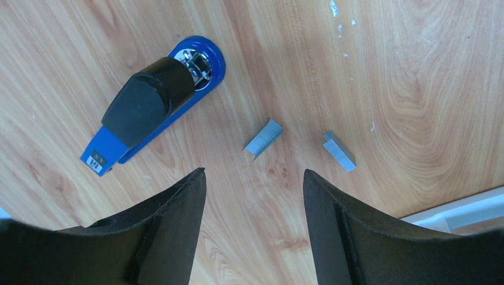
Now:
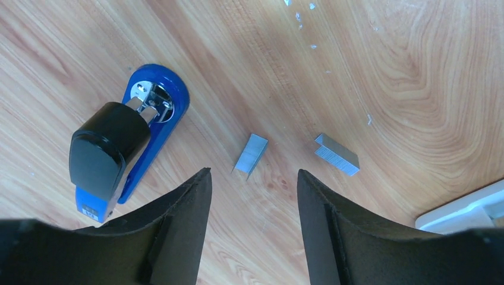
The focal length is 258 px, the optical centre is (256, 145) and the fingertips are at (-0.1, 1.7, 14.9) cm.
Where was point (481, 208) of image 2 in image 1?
[443, 219]
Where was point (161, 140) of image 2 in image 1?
[185, 107]
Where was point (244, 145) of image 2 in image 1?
[260, 129]
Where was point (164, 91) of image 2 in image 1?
[206, 62]
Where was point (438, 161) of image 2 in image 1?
[418, 173]
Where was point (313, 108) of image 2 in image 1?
[330, 107]
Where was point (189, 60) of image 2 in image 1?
[236, 42]
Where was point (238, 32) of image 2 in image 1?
[287, 28]
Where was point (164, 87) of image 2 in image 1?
[208, 59]
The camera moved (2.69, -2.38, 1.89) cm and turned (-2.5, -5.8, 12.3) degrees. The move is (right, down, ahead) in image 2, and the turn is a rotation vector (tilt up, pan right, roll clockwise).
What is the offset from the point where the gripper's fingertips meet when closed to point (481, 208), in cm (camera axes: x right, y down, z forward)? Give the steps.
In image 1: (443, 219)
Lens distortion: small
Without the rotation = (443, 219) rotated by (2.5, 5.8, -12.3) degrees = (496, 165)
Parallax in y = 165 − 208 = -43 px
Pixels from centre = 165 − 145 = 20 px
Depth = (focal length × move down − pixels from centre × move ahead) ÷ parallax = (258 × (-2.38) − 20 × 1.89) ÷ (-43) = (-614.04 − 37.8) ÷ (-43) = -651.84 ÷ (-43) = 15.2 cm
Right of the camera ≈ 13.4 cm
Down from the camera ≈ 3.8 cm
From the fingertips = (right, down, depth) − fingertips = (13.4, 3.8, 15.2) − (-0.1, 1.7, 14.9) = (13.5, 2.1, 0.3) cm
Between the fingers? no
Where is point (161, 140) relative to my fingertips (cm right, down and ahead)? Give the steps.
In image 1: (185, 107)
Lens distortion: small
Without the rotation = (185, 107) rotated by (2.5, 5.8, -12.3) degrees = (204, 110)
Parallax in x = 204 − 161 = 43 px
Pixels from centre = 204 − 256 = -52 px
Depth = (focal length × move right − pixels from centre × move ahead) ÷ parallax = (258 × 2.69 − (-52) × 1.89) ÷ 43 = (694.02 − (-98.28)) ÷ 43 = 792.3 ÷ 43 = 18.4 cm
Right of the camera = (x − centre x) × depth ÷ focal length = (161 − 256) × 18.4 ÷ 258 = -6.8 cm
Down from the camera = (y − centre y) × depth ÷ focal length = (140 − 145) × 18.4 ÷ 258 = -0.4 cm
From the fingertips = (right, down, depth) − fingertips = (-6.8, -0.4, 18.4) − (-0.1, 1.7, 14.9) = (-6.7, -2.1, 3.5) cm
Between the fingers? no
